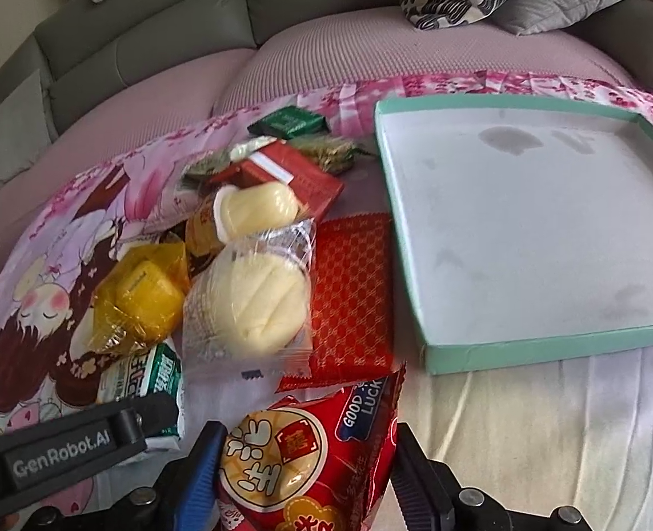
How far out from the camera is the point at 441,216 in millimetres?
220

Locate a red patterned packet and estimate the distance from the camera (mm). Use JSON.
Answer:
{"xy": [353, 299], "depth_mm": 185}

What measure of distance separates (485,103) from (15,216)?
2.978 ft

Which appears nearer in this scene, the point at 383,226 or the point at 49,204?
the point at 383,226

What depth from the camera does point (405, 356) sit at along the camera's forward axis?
16.7 cm

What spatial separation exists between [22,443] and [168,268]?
125 millimetres

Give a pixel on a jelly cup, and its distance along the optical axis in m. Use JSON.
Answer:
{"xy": [256, 207], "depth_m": 0.192}

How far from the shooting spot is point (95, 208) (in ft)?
1.14

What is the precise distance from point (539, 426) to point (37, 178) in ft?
3.29

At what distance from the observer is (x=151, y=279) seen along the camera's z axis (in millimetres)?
163

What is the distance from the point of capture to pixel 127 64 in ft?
2.75

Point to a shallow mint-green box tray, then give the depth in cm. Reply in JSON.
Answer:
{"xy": [576, 342], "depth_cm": 12.8}

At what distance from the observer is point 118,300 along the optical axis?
0.506ft

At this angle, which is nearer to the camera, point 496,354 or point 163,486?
point 163,486

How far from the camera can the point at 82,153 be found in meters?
0.59

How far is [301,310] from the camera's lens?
17.4cm

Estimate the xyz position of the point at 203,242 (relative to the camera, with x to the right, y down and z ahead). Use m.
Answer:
(-0.083, -0.018, 0.230)

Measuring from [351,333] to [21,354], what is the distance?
31.7 cm

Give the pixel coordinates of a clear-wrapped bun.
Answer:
(251,305)

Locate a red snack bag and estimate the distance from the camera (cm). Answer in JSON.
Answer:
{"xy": [313, 482], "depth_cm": 7.9}

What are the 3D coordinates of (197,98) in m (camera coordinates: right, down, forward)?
(-0.233, -0.329, 0.585)

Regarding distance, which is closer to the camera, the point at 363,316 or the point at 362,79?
the point at 363,316
